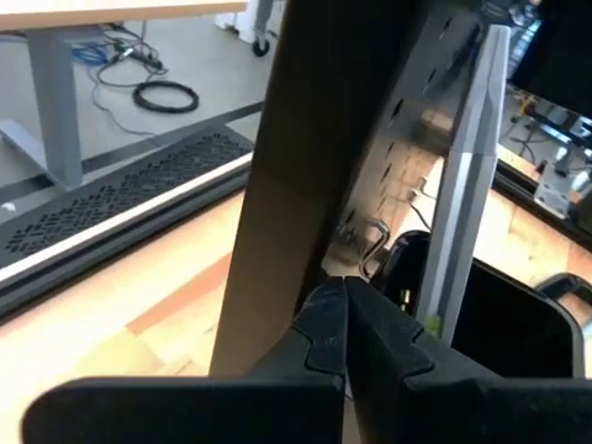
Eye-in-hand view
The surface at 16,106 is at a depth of 163.6 centimeters.
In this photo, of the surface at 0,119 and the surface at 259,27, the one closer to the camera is the surface at 0,119.
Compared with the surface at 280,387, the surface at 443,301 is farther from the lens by 11.2 centimeters.
